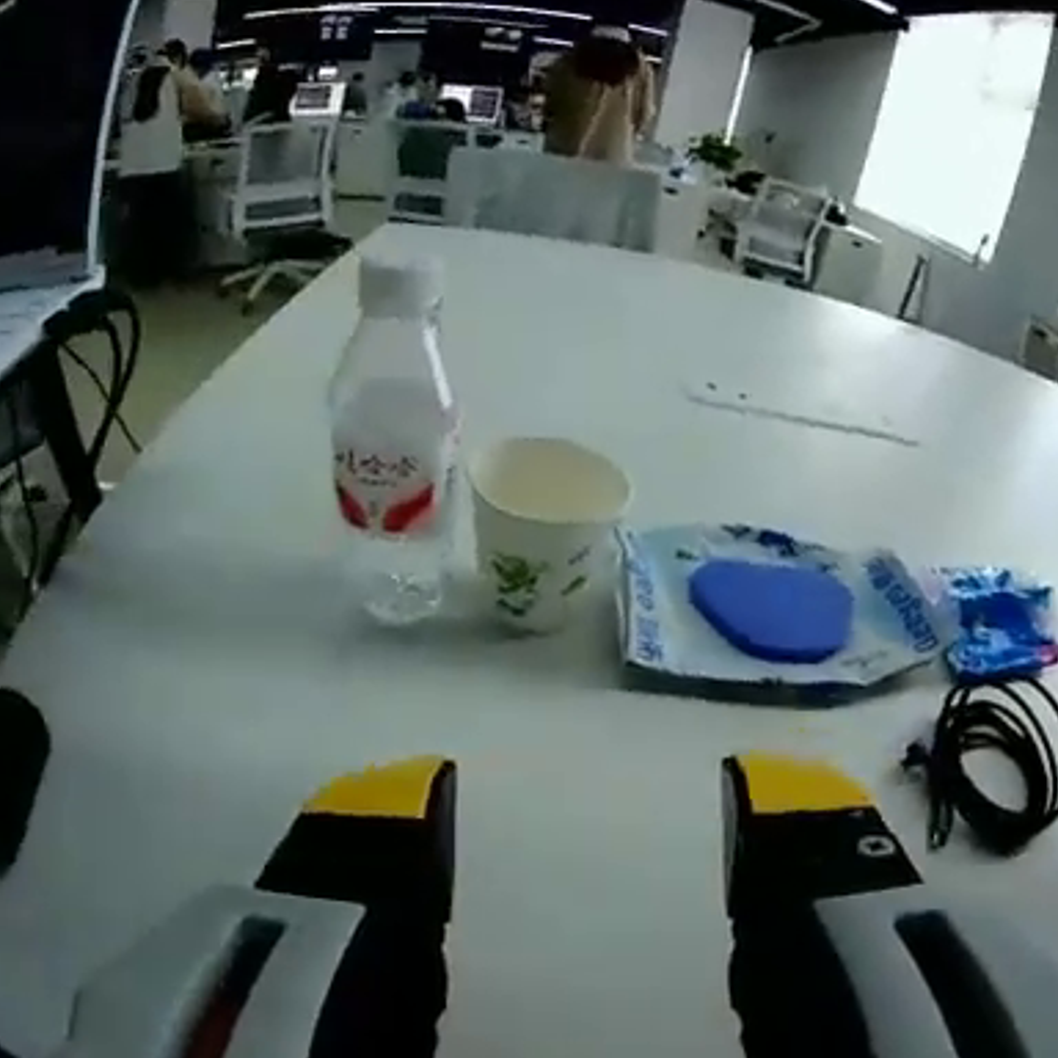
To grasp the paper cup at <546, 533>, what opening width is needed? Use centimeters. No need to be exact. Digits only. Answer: 6
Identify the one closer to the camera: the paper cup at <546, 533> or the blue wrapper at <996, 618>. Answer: paper cup
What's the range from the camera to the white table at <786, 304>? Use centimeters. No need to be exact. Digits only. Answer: 96
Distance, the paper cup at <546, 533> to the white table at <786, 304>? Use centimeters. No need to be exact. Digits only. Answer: 89
